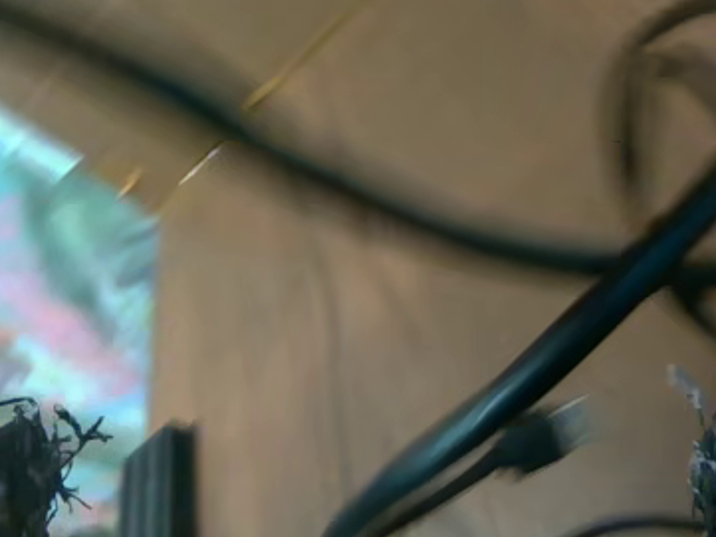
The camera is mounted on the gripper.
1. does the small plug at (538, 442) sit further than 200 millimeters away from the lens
yes
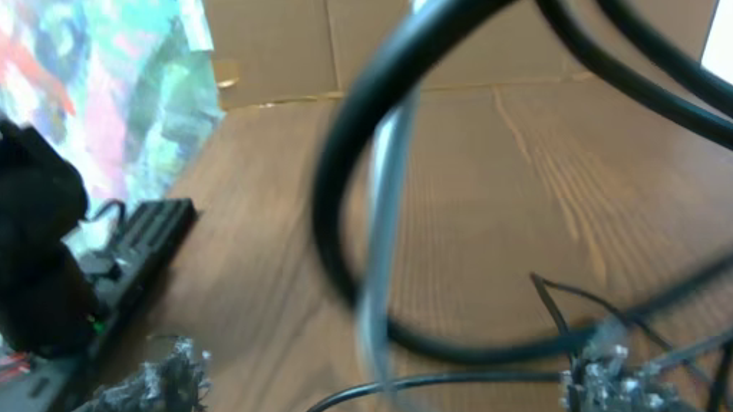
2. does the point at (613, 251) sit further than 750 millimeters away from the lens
no
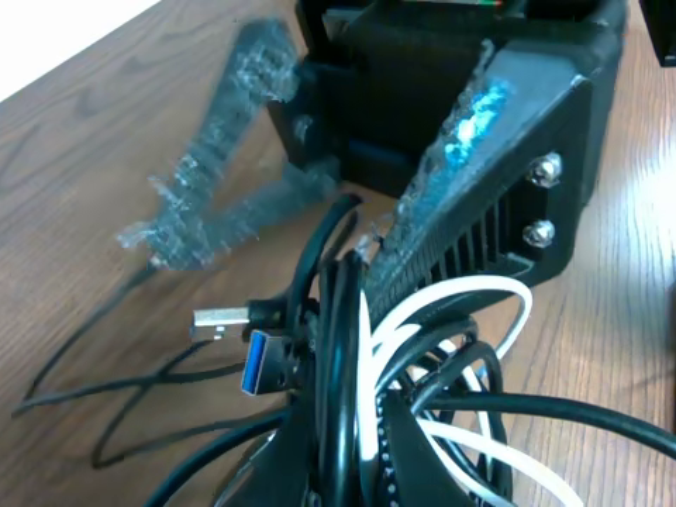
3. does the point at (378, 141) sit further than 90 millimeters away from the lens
yes
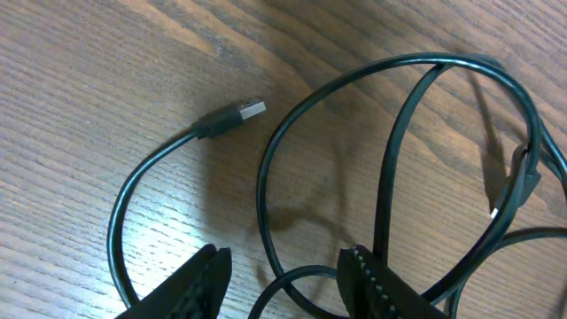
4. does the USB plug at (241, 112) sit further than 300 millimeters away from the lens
no
